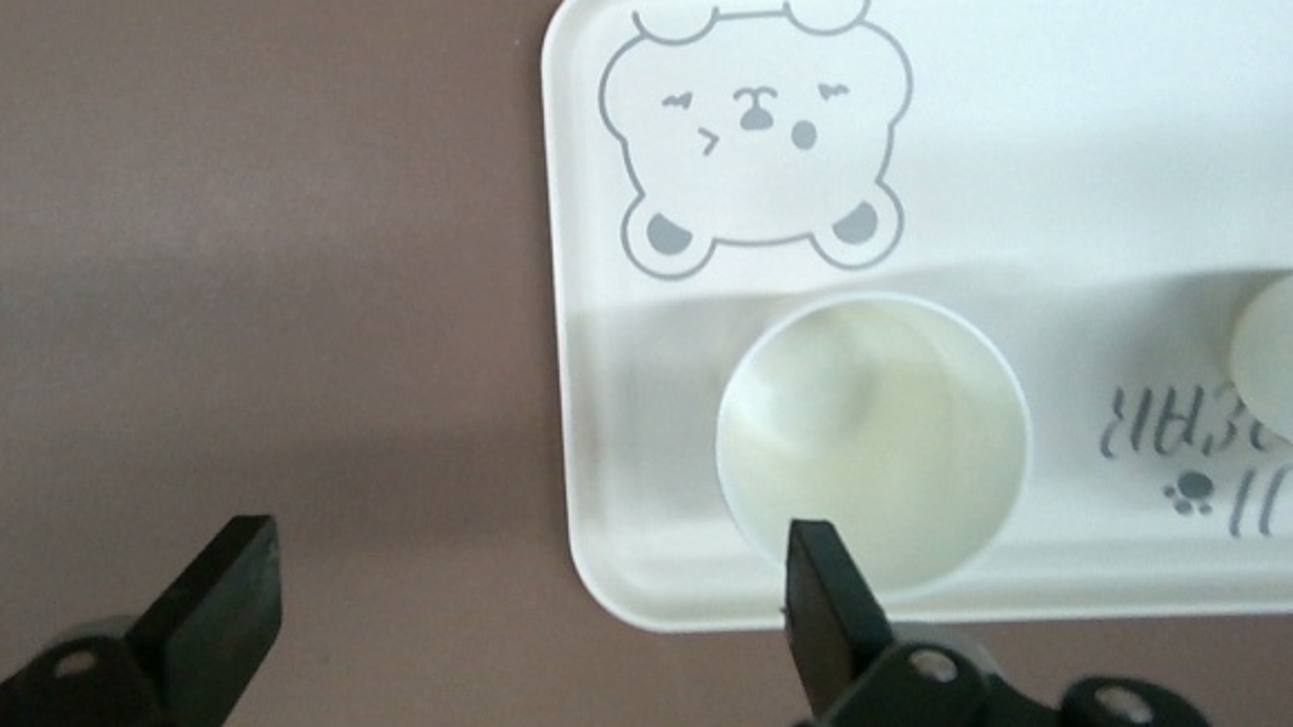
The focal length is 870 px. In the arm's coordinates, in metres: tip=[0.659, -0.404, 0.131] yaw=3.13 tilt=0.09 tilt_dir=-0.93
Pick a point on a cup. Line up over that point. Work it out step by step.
Cup: pixel (875, 418)
Where the gripper would land: (577, 415)
Error right in the picture ≈ 0.100 m
Error up in the picture ≈ -0.002 m
Picture right, in the arm's axes = (cos(yaw), sin(yaw)) = (cos(3.13), sin(3.13)) = (-1.000, 0.012)
Picture up, in the arm's axes = (-sin(yaw), cos(yaw)) = (-0.012, -1.000)
Move = error right * picture right + error up * picture up = 0.100 * (-1.000, 0.012) + (-0.002) * (-0.012, -1.000) = (-0.100, 0.003) m
Goal = tip + move = (0.659, -0.404) + (-0.100, 0.003) = (0.559, -0.401) m
Length of the move = sqrt((-0.100)^2 + 0.003^2) = 0.100 m
Lined up to begin with (within 0.02 m)? 0.100 >= 0.02, so no
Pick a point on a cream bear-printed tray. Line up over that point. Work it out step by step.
Cream bear-printed tray: pixel (1028, 130)
Where the gripper would land: (577, 415)
Error right in the picture ≈ 0.151 m
Error up in the picture ≈ 0.094 m
Picture right, in the arm's axes = (cos(yaw), sin(yaw)) = (cos(3.13), sin(3.13)) = (-1.000, 0.012)
Picture up, in the arm's axes = (-sin(yaw), cos(yaw)) = (-0.012, -1.000)
Move = error right * picture right + error up * picture up = 0.151 * (-1.000, 0.012) + 0.094 * (-0.012, -1.000) = (-0.152, -0.092) m
Goal = tip + move = (0.659, -0.404) + (-0.152, -0.092) = (0.507, -0.496) m
Length of the move = sqrt((-0.152)^2 + (-0.092)^2) = 0.178 m
Lined up to begin with (within 0.02 m)? 0.178 >= 0.02, so no
